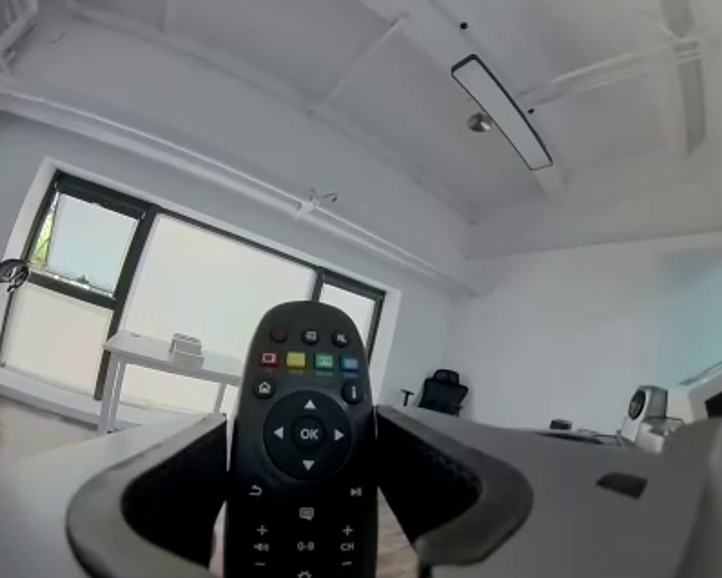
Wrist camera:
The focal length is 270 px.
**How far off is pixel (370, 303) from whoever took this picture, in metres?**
Approximately 3.202 metres.

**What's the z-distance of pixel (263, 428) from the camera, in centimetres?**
About 9.4 centimetres from the camera.

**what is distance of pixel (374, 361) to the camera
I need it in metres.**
Somewhere near 3.054 metres.

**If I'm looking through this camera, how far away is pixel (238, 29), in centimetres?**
154.9 centimetres from the camera.

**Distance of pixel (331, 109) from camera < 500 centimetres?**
yes

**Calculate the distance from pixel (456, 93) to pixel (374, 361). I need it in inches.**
109.0 inches or so.

